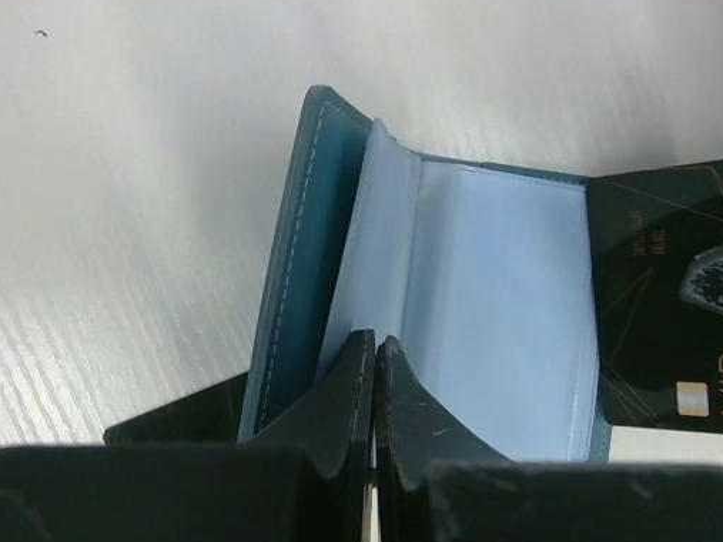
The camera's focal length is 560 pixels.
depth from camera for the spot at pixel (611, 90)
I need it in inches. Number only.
7.6
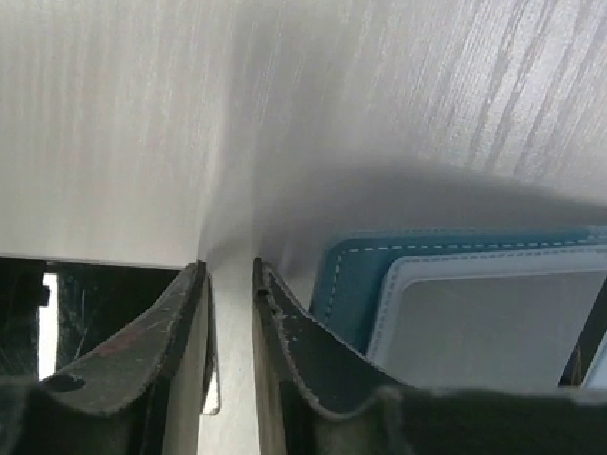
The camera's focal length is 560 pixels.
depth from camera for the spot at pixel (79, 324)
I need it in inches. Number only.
6.5
